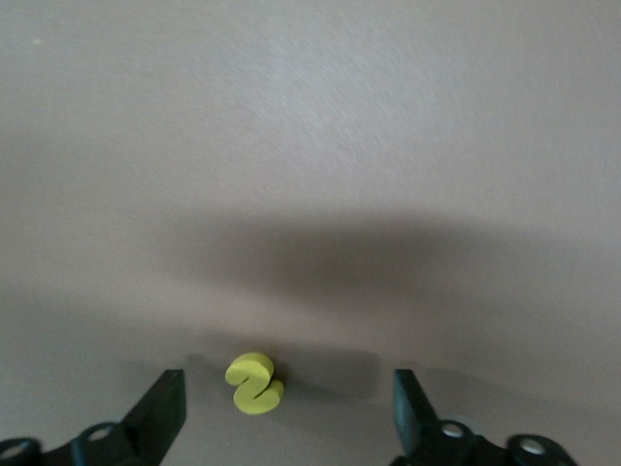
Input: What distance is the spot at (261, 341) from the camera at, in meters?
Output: Approximately 0.159m.
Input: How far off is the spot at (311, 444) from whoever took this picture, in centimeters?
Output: 16.4cm.
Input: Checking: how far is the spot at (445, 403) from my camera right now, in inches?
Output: Looks like 6.1in.
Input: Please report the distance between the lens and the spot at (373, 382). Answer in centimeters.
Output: Its depth is about 15.7cm.
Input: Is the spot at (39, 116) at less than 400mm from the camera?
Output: yes
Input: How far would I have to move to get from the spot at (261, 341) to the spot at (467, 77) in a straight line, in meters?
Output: It's about 0.129m.
